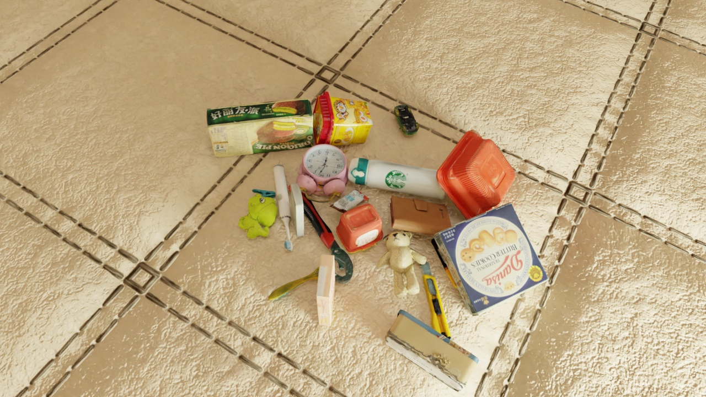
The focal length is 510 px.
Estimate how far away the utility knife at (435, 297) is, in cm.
103.5
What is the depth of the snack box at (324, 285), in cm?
96.0
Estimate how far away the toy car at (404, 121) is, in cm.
127.6
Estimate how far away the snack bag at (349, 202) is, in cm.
113.0
